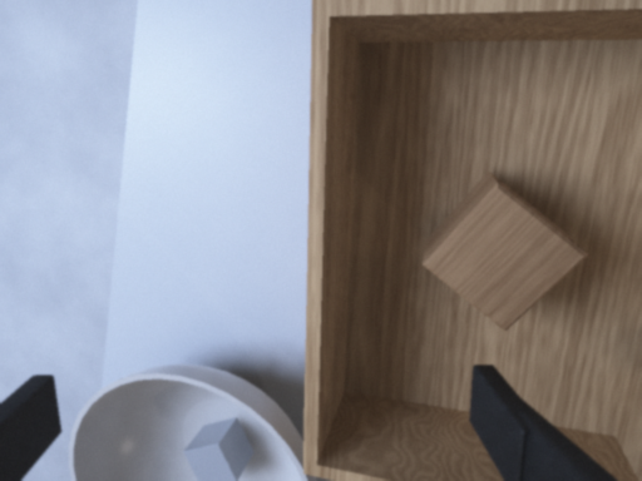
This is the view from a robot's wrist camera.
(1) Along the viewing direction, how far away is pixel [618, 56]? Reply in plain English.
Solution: 195 millimeters.
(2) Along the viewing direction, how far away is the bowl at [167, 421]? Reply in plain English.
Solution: 304 millimeters.
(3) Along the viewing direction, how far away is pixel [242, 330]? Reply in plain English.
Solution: 278 millimeters.
